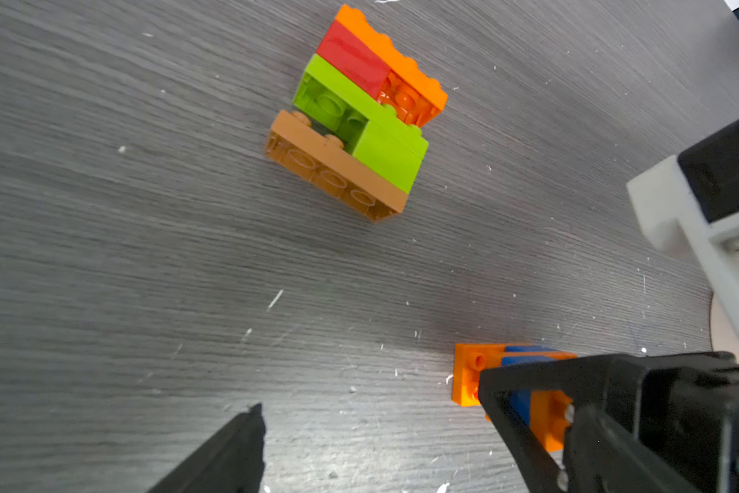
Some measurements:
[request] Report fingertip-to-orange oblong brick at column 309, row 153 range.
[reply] about 10.4 centimetres
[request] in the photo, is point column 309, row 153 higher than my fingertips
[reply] yes
